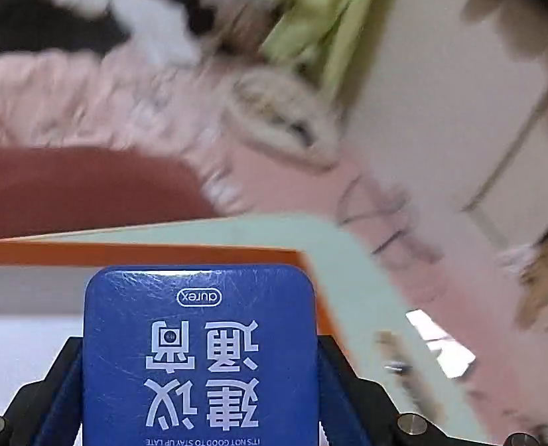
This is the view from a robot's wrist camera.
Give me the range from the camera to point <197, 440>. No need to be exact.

0.09 meters

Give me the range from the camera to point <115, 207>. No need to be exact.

0.32 meters

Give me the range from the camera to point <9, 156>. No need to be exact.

0.30 meters

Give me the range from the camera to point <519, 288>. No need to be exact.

0.73 meters

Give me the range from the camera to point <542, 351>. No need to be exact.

0.66 meters

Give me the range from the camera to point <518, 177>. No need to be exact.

0.73 meters

